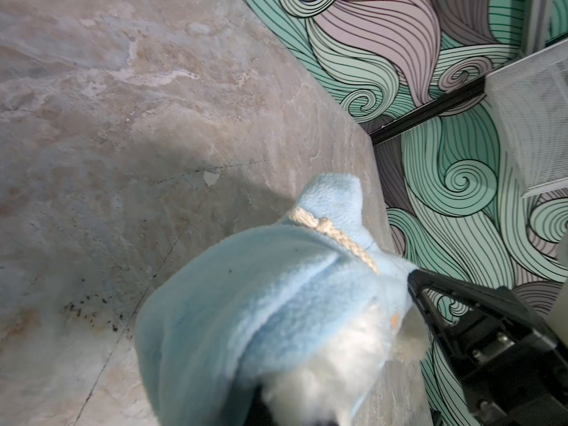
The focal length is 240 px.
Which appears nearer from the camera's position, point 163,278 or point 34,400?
point 34,400

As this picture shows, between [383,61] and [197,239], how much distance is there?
597mm

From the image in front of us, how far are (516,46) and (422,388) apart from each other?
30.59 inches

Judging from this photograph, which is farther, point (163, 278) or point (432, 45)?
point (432, 45)

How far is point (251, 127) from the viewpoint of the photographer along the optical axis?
315 millimetres

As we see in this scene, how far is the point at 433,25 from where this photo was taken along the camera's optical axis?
0.510 metres

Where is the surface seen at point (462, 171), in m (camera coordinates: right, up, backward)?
(0.480, 0.103, -0.642)

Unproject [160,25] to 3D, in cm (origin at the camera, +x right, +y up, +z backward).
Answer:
(-12.6, 17.9, -24.9)

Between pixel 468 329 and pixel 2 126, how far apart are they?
338 mm

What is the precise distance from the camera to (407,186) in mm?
725

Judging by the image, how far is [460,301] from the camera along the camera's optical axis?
0.577 ft

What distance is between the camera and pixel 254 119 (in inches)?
12.80

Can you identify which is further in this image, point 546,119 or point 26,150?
point 546,119

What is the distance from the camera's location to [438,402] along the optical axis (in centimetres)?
58.1

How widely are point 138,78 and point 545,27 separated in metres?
0.764

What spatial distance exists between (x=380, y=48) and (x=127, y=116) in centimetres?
55.9

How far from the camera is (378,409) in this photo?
14.32 inches

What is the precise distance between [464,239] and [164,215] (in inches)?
27.77

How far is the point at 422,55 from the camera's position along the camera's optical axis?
1.875 ft

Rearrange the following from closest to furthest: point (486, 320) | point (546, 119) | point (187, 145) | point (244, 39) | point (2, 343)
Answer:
1. point (2, 343)
2. point (486, 320)
3. point (187, 145)
4. point (244, 39)
5. point (546, 119)

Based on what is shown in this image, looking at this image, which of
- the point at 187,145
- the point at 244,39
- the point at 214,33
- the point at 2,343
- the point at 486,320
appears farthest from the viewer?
the point at 244,39

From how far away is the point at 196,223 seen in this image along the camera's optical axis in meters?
0.218

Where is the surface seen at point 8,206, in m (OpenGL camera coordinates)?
(-0.153, 0.003, -0.134)
